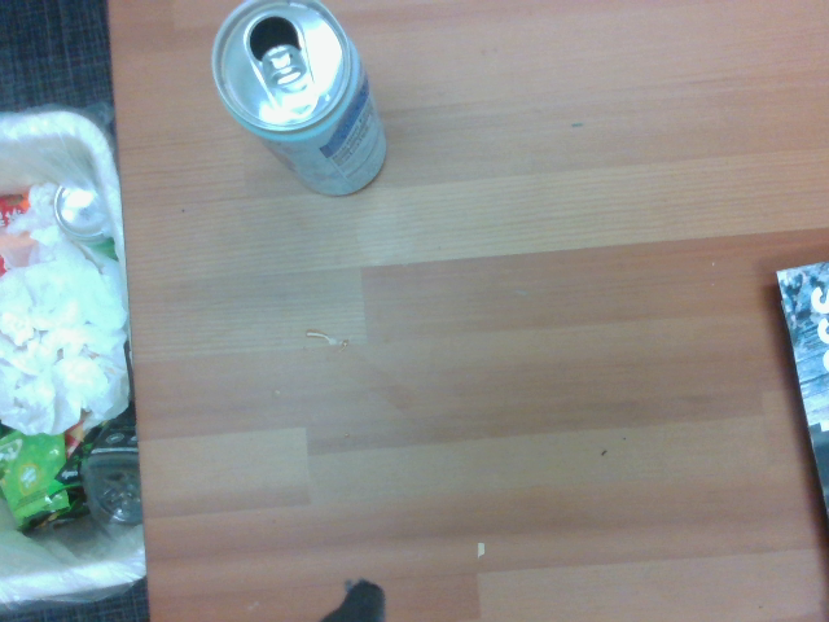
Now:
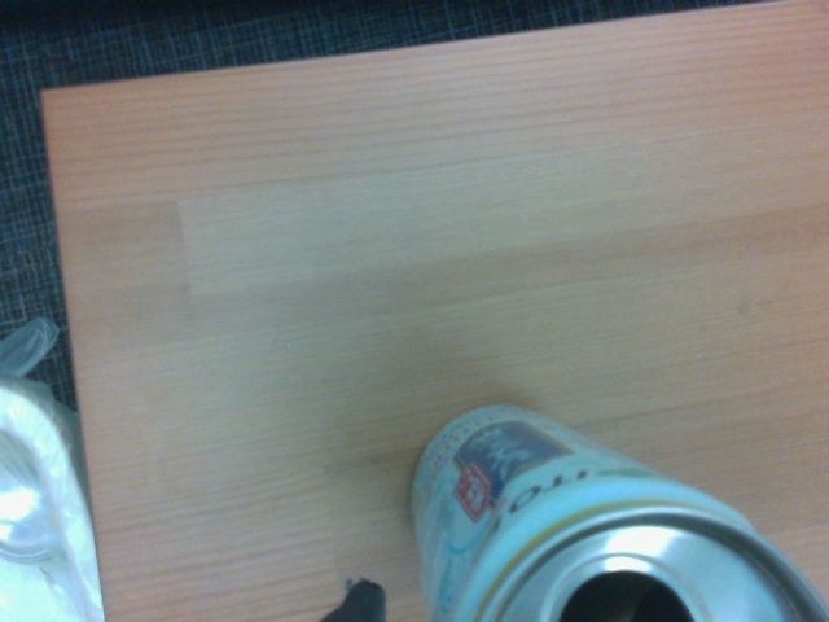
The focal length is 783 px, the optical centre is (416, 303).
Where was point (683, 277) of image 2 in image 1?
[442, 35]
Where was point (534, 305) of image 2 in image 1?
[356, 45]
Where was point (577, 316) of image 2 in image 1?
[380, 53]
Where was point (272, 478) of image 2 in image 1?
[206, 131]
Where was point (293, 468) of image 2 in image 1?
[217, 126]
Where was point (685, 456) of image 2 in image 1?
[435, 135]
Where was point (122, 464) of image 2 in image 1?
[128, 117]
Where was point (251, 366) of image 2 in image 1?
[198, 69]
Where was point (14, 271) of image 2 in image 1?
hidden
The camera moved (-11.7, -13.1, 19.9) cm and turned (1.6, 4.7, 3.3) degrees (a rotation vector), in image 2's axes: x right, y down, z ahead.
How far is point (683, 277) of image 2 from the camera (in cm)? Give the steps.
Same point in image 1: (442, 35)
Lens distortion: small
With the camera's turn undone = (442, 35) rotated by (-1.6, -4.7, -3.3) degrees = (363, 60)
Shift in x = 363 - 683 = -320 px
Pixels from centre = 363 - 416 = -53 px
Depth = (focal length * move right - pixels from centre * move ahead) / shift = (783 * (-11.7) - (-53) * 19.9) / (-320) = (-9161.1 - (-1054.7)) / (-320) = -8106.4 / (-320) = 25.3 cm
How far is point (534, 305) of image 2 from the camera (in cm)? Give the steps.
Same point in image 1: (356, 45)
Lens distortion: small
With the camera's turn undone = (356, 45) rotated by (-1.6, -4.7, -3.3) degrees = (277, 72)
Shift in x = 277 - 534 = -257 px
Pixels from centre = 277 - 416 = -139 px
Depth = (focal length * move right - pixels from centre * move ahead) / shift = (783 * (-11.7) - (-139) * 19.9) / (-257) = (-9161.1 - (-2766.1)) / (-257) = -6395 / (-257) = 24.9 cm
